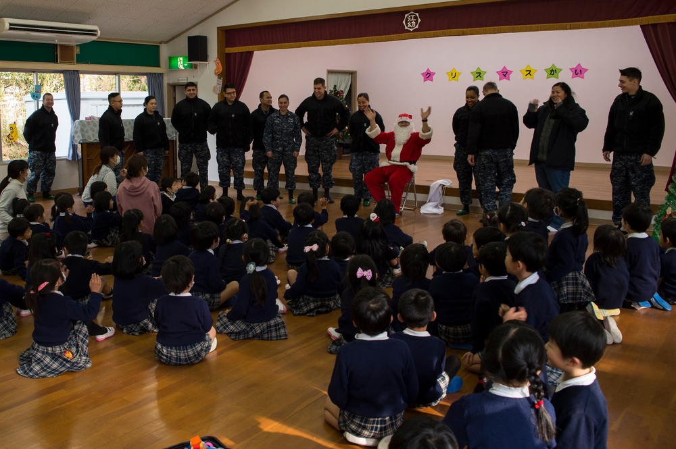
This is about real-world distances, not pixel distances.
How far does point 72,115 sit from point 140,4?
2.06 meters

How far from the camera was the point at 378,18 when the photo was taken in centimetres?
771

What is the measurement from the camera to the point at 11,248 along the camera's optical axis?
4.54 meters

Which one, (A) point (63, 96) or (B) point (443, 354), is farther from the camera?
(A) point (63, 96)

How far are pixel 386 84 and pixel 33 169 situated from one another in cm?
671

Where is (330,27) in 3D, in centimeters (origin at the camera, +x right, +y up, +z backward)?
(-11, 269, -815)

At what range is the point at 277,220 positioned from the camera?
17.6ft

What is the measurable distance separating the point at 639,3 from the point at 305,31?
429cm

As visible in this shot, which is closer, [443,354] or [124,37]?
[443,354]

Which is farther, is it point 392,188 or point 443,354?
point 392,188

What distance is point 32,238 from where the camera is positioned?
386cm

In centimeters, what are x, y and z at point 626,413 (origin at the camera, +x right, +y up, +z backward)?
(135, -89, -280)

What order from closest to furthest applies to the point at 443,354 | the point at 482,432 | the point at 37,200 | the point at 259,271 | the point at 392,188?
the point at 482,432 < the point at 443,354 < the point at 259,271 < the point at 392,188 < the point at 37,200

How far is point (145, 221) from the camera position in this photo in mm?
5340

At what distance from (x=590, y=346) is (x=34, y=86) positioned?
926 centimetres

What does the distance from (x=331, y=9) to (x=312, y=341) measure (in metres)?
5.68

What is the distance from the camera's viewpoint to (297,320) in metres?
3.99

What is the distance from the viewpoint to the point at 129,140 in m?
9.31

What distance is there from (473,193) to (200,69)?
5092 millimetres

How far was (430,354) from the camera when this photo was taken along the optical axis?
2605 mm

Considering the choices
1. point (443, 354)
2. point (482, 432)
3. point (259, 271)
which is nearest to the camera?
point (482, 432)

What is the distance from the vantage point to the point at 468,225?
6.66m

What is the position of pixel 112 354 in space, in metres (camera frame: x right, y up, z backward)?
(-1.30, -0.75, -3.44)
